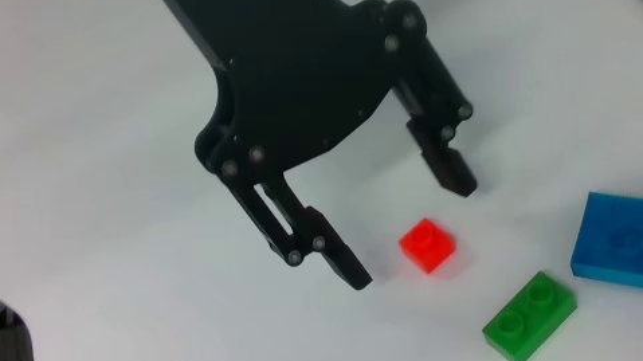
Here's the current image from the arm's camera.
Prompt: How far apart are the blue block at <626, 239> and the small green block at <522, 326> in real space, point to point? (Unit: m) Just the number.
Response: 0.05

Prompt: longest dimension the small green block at <522, 326>
(Unit: m) Just the number.
Response: 0.03

Prompt: width check, the small red block at <426, 243> vs 0.03 m: is it wider
Response: no

Prompt: Depth reading at the small red block at <426, 243>? (Unit: m) Just the number.
Response: 0.32

